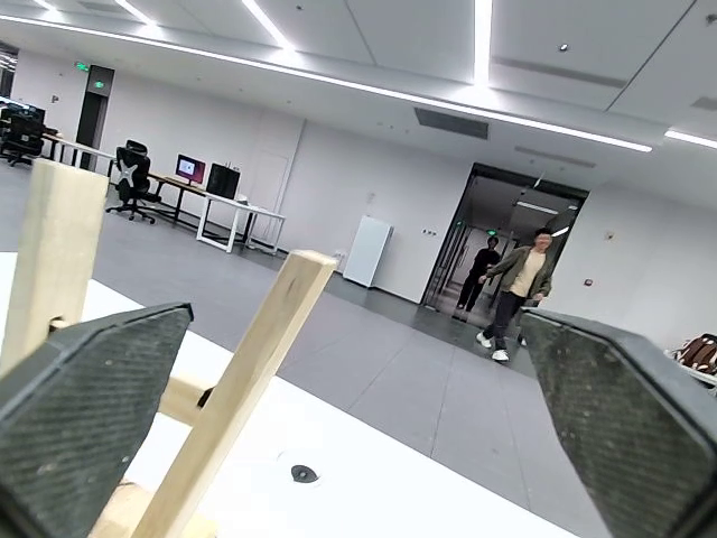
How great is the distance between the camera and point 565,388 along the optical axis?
7.6cm

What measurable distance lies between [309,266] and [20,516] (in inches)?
5.29

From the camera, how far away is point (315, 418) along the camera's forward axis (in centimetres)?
44.6

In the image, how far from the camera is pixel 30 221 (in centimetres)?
19.5

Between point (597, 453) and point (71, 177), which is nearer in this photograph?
point (597, 453)

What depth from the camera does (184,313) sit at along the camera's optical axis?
90 mm

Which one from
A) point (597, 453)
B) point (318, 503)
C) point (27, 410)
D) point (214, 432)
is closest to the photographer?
point (27, 410)

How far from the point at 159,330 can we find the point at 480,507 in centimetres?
42.9

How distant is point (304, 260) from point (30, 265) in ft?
0.544

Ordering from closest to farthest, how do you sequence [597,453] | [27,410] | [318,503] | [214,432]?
[27,410]
[597,453]
[214,432]
[318,503]

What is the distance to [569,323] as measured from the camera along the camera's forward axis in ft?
0.245

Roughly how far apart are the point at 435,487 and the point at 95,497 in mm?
413

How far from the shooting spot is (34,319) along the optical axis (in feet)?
0.661

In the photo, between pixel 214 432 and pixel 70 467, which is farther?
pixel 214 432

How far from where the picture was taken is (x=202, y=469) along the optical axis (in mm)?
183

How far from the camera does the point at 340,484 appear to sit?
34.9 cm

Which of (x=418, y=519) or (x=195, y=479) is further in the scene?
(x=418, y=519)

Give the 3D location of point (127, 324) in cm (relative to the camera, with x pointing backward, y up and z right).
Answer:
(-6.9, -0.7, -4.6)

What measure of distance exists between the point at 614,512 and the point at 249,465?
0.338 metres

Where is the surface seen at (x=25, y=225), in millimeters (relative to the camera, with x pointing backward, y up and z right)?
(-196, 37, -192)

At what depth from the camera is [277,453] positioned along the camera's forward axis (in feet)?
1.186

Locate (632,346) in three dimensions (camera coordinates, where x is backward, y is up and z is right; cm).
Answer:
(-6.2, -1.0, 5.0)
